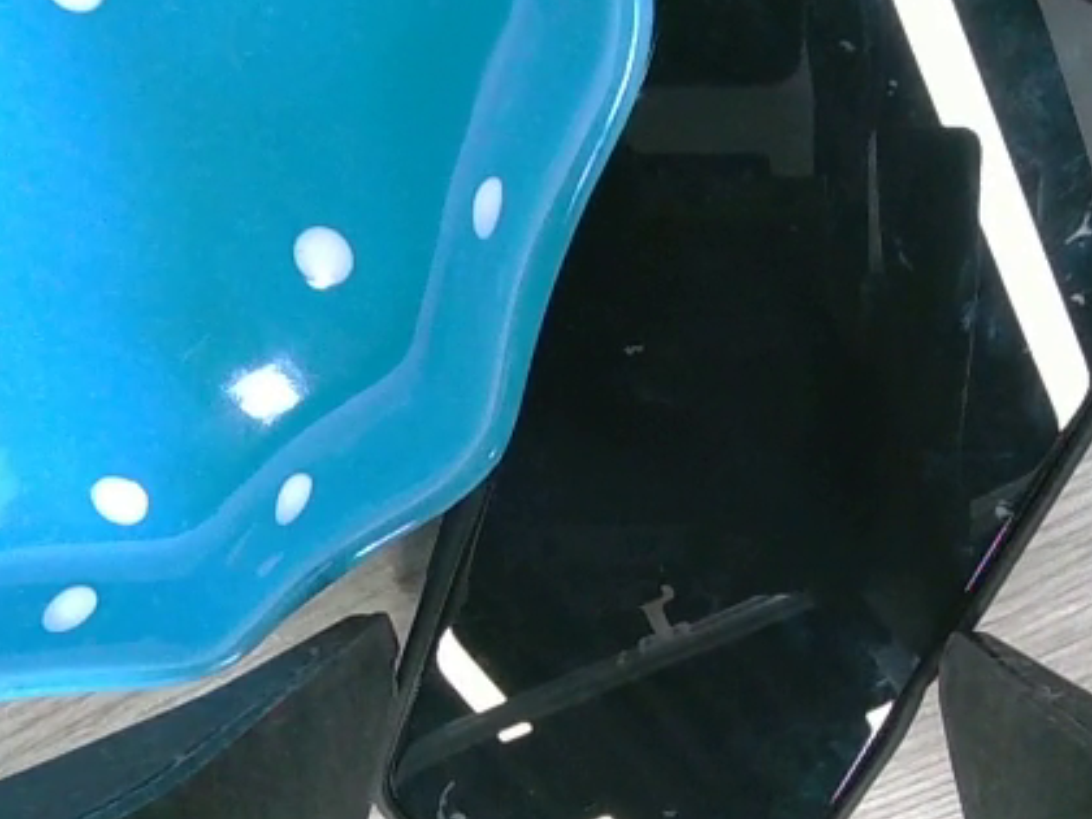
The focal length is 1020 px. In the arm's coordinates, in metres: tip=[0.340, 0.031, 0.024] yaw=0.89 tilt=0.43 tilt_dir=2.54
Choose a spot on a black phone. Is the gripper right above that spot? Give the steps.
Black phone: pixel (929, 167)
Where the gripper would land: (664, 640)
Error right in the image ≈ 0.032 m
Error up in the image ≈ 0.067 m
Image right, in the arm's axes = (cos(yaw), sin(yaw)) = (cos(0.89), sin(0.89)) = (0.629, 0.777)
Image up, in the arm's axes = (-sin(yaw), cos(yaw)) = (-0.777, 0.629)
Move = error right × image right + error up × image up = 0.032 × (0.629, 0.777) + 0.067 × (-0.777, 0.629) = (-0.032, 0.067) m
New position = tip + move = (0.340, 0.031) + (-0.032, 0.067) = (0.308, 0.098) m
Length of the move = √((-0.032)² + 0.067²) = 0.074 m
Lined up (within 0.02 m)? 0.074 ≥ 0.02, so no
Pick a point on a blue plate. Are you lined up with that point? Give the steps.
Blue plate: pixel (219, 185)
Where the gripper would land: (664, 640)
Error right in the image ≈ -0.053 m
Error up in the image ≈ 0.065 m
Image right, in the arm's axes = (cos(yaw), sin(yaw)) = (cos(0.89), sin(0.89)) = (0.629, 0.777)
Image up, in the arm's axes = (-sin(yaw), cos(yaw)) = (-0.777, 0.629)
Move = error right × image right + error up × image up = -0.053 × (0.629, 0.777) + 0.065 × (-0.777, 0.629) = (-0.084, 0.000) m
New position = tip + move = (0.340, 0.031) + (-0.084, 0.000) = (0.256, 0.031) m
Length of the move = √((-0.084)² + 0.000²) = 0.084 m
Lined up (within 0.02 m)? 0.084 ≥ 0.02, so no
